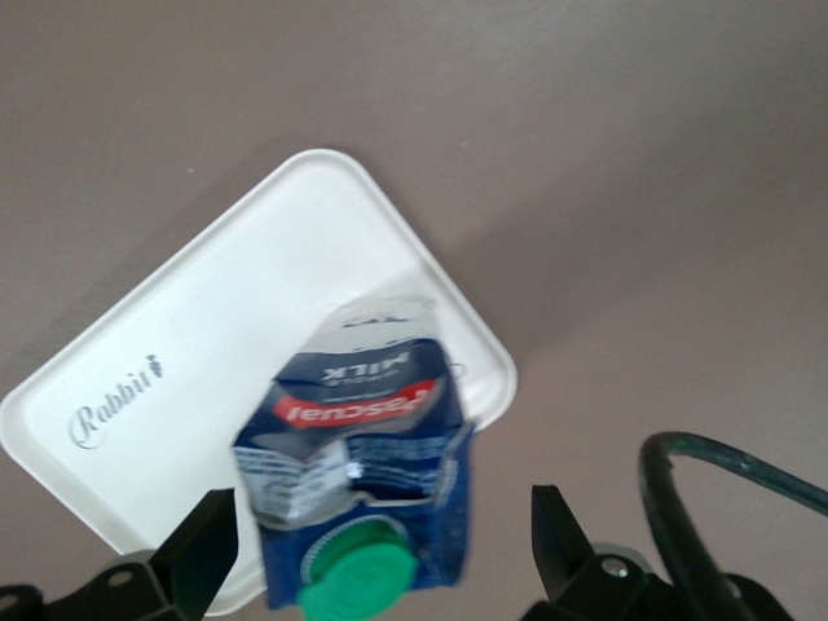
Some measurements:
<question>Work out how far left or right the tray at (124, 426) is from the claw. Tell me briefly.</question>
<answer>0.184m to the left, more or less.</answer>
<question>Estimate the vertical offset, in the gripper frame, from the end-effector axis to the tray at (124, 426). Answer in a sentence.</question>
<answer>It's 0.036m down.</answer>
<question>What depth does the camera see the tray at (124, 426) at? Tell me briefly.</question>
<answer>About 0.334m from the camera.</answer>
